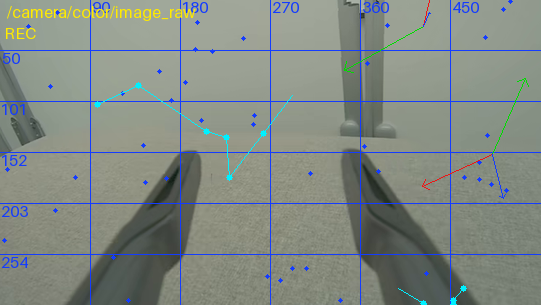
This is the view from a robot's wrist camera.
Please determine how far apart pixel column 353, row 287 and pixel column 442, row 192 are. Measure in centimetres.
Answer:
roughly 12.9 centimeters
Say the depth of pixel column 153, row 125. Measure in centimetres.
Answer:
roughly 94.8 centimeters
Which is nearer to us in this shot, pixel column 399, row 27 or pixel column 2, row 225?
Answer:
pixel column 2, row 225
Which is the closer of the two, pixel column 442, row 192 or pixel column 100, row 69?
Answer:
pixel column 442, row 192
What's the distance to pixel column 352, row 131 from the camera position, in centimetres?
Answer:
roughly 74.9 centimeters
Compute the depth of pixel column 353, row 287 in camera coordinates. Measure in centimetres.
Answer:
roughly 24.0 centimeters
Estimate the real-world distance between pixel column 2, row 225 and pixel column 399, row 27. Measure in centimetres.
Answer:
roughly 63.4 centimeters
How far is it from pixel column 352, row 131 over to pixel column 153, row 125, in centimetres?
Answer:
roughly 52.6 centimeters
